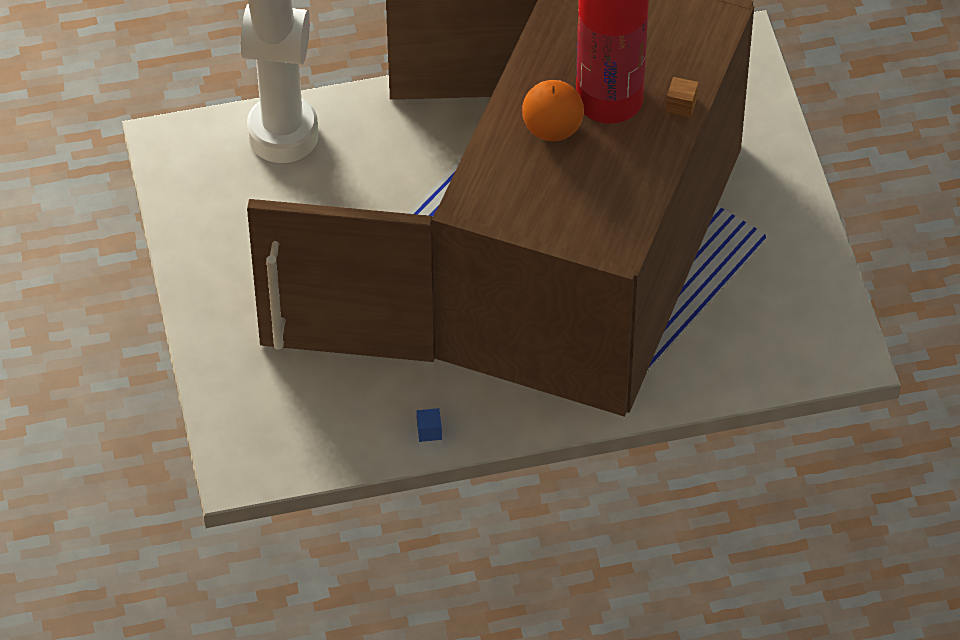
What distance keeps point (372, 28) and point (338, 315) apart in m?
1.504

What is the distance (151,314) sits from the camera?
5050mm

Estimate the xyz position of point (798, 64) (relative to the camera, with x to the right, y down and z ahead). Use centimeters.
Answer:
(49.0, -39.3, 532.3)

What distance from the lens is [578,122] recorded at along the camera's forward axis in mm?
3812

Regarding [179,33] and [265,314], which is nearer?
[265,314]

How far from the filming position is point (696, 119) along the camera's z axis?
3.859 meters

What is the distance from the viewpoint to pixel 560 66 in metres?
3.904

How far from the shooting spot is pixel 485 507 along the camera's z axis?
485.4cm

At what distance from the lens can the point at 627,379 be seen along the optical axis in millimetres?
3887

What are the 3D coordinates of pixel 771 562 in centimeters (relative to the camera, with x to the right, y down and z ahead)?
(40.4, 33.6, 479.9)

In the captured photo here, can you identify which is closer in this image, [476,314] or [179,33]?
[476,314]

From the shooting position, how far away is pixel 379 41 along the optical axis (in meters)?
5.353

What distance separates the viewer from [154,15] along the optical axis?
17.668 feet

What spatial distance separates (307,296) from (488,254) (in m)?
0.241

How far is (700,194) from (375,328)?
0.405 meters

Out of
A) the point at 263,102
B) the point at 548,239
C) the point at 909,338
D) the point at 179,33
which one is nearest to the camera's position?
the point at 548,239

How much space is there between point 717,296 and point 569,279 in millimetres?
325
